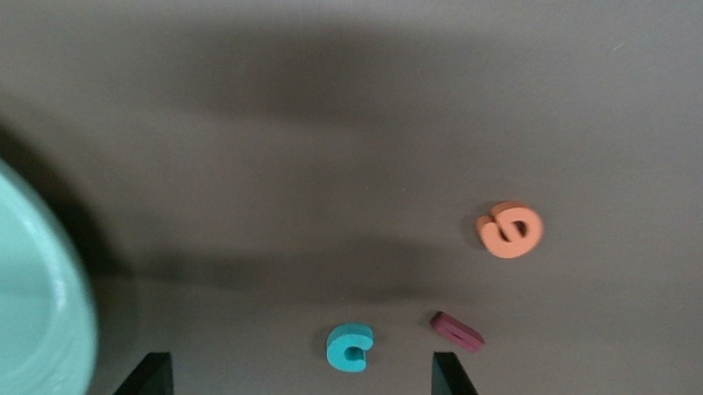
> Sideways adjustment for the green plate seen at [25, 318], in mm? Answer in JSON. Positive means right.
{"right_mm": -131}
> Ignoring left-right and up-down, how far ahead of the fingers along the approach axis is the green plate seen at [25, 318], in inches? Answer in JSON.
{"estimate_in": 1.7}
